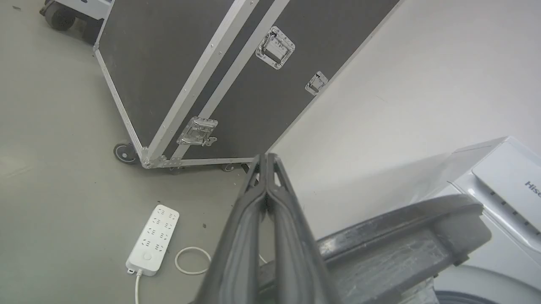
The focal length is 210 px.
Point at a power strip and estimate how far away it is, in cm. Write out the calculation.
Position in the image: (153, 238)
Edge pixels: (137, 274), (170, 208)
Size in pixels = sqrt((170 - 137)^2 + (274 - 208)^2) = 74 px
Actual size: about 26.3 cm
Depth = focal length * actual size / size in pixels = 210 * 26.3 / 74 = 74.6 cm
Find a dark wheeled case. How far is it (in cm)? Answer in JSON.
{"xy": [211, 71], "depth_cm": 67.0}
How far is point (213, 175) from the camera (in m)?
1.22
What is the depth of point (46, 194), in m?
0.62
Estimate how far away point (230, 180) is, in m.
1.28
